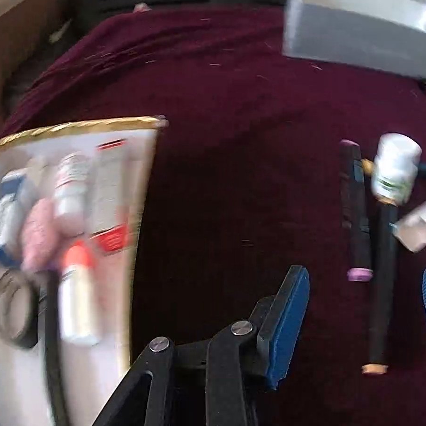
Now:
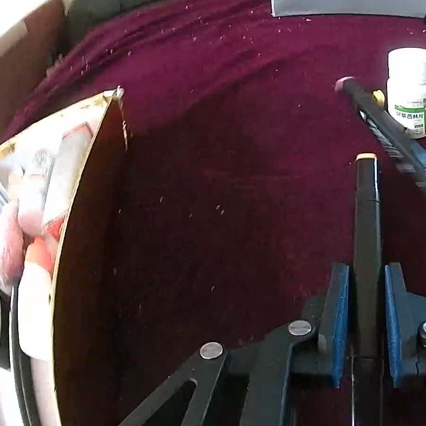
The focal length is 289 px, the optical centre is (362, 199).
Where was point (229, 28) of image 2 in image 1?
[246, 60]
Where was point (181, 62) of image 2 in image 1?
[202, 89]
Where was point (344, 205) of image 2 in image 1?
[334, 253]
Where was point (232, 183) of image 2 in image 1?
[252, 222]
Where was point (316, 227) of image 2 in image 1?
[313, 266]
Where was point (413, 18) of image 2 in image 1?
[408, 79]
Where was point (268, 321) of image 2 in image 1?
hidden
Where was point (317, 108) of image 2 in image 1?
[319, 167]
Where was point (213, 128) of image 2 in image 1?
[234, 169]
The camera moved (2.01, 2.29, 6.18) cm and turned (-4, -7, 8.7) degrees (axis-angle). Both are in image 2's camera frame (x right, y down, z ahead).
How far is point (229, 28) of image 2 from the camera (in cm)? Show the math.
In image 1: (246, 60)
Lens distortion: too large to triangulate
Depth ≈ 29.0 cm
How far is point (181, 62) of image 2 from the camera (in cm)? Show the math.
In image 1: (202, 89)
Lens distortion: too large to triangulate
Depth ≈ 23.5 cm
